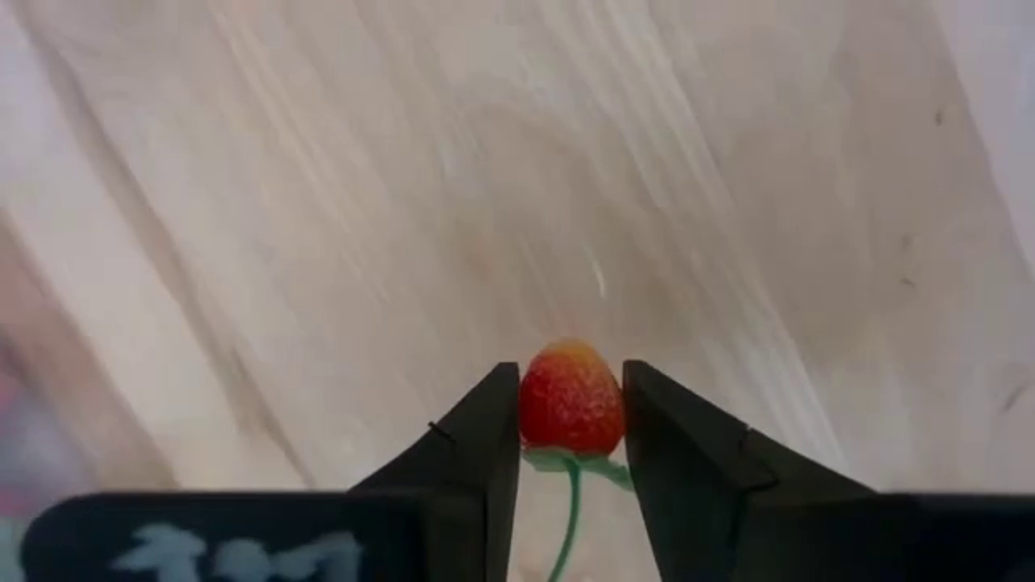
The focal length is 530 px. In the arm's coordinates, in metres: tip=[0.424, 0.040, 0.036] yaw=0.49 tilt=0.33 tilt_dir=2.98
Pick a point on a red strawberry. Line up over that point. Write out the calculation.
Red strawberry: pixel (573, 414)
Going straight down, the gripper lands at: (573, 384)
Error right in the image ≈ 0.001 m
Error up in the image ≈ -0.002 m
Image right, in the arm's axes = (cos(yaw), sin(yaw)) = (cos(0.49), sin(0.49)) = (0.882, 0.471)
Image up, in the arm's axes = (-sin(yaw), cos(yaw)) = (-0.471, 0.882)
Move = error right × image right + error up × image up = 0.001 × (0.882, 0.471) + (-0.002) × (-0.471, 0.882) = (0.002, -0.001) m
Goal = tip + move = (0.424, 0.040) + (0.002, -0.001) = (0.426, 0.039) m
Length of the move = √(0.002² + (-0.001)²) = 0.002 m
Lined up before moving (within 0.02 m)? 0.002 < 0.02, so yes
